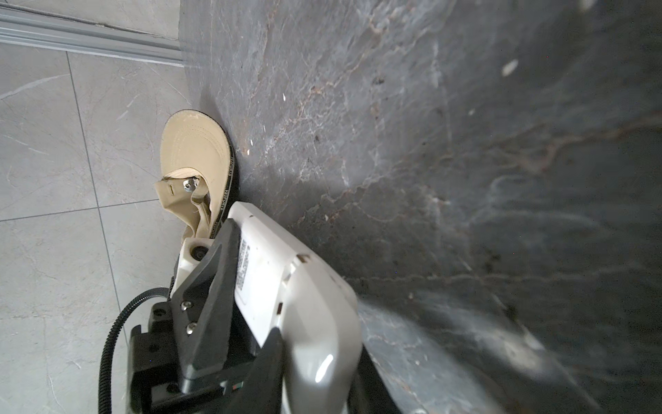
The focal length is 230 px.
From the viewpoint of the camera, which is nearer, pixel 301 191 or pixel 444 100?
pixel 444 100

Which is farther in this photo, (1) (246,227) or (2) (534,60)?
(1) (246,227)

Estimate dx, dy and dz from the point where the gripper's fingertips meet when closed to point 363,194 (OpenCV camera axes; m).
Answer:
(0.023, -0.056, 0.014)

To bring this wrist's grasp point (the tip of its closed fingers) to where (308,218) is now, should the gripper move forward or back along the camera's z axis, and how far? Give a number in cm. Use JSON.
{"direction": "forward", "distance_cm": 5.9}

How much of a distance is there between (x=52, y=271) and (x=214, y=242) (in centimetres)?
44.5

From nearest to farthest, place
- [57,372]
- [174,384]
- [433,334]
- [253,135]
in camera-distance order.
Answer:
[433,334], [174,384], [253,135], [57,372]

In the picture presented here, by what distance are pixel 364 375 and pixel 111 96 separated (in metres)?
0.610

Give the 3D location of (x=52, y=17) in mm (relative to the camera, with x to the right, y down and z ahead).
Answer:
(-446, -303, 390)

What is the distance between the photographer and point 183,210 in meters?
0.355

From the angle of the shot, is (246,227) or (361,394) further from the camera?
(246,227)

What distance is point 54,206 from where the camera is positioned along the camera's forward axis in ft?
1.288

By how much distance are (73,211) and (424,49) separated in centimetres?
57.0

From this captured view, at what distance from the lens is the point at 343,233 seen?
125mm

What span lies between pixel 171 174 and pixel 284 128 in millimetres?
280

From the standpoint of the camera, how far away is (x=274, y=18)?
0.146 m

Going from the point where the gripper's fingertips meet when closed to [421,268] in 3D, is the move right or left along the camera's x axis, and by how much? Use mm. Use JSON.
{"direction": "right", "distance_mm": 41}

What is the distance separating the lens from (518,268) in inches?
2.52

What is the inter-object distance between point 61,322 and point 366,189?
0.565 meters

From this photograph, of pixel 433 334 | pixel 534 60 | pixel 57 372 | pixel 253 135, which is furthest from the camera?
pixel 57 372

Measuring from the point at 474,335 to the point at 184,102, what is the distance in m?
0.615

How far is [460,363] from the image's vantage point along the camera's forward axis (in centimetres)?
8.2

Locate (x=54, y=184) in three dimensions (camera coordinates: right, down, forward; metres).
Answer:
(-0.449, -0.038, 0.395)

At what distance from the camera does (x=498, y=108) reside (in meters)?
0.062

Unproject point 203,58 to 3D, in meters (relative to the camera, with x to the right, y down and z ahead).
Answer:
(-0.149, -0.183, 0.304)

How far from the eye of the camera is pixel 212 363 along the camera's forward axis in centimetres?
13.0

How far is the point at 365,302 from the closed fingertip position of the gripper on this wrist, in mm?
36

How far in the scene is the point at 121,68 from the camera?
45.9 cm
